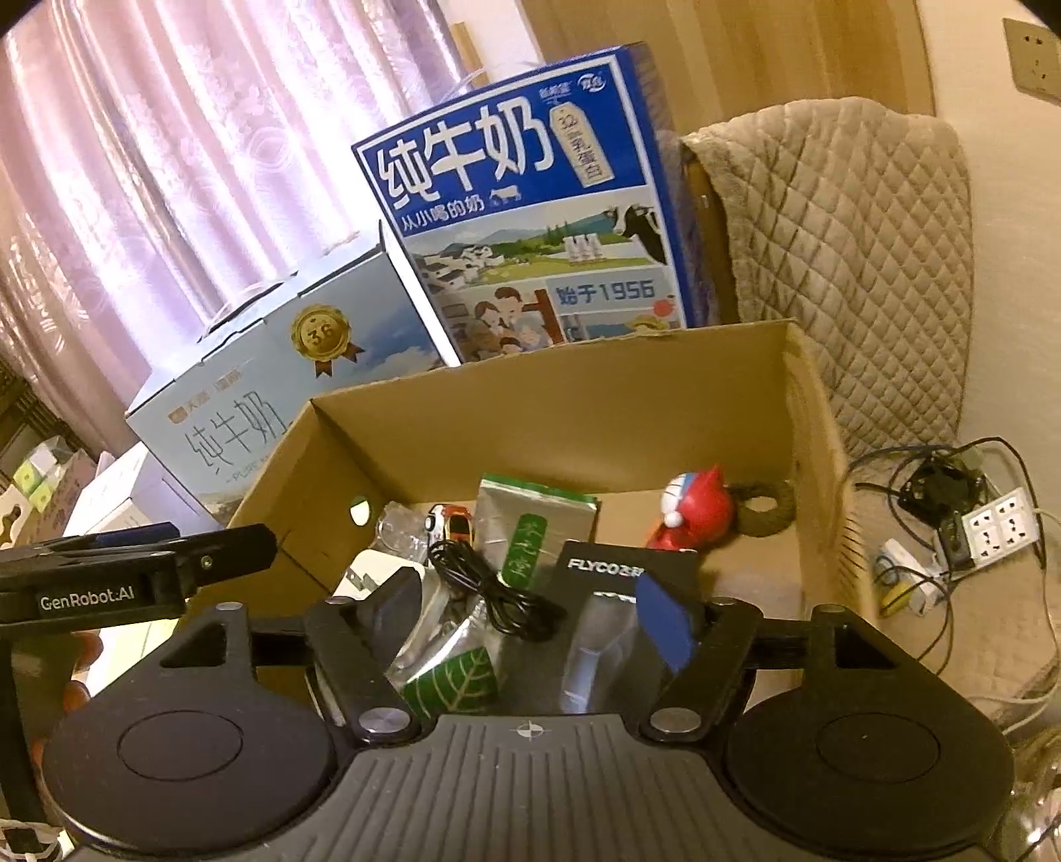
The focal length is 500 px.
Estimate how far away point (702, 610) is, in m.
0.093
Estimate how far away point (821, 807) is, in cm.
3.7
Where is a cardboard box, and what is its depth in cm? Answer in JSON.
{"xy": [211, 414], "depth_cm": 34.4}
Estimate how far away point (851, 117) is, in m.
0.326
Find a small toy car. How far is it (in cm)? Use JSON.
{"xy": [447, 522], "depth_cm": 31.2}
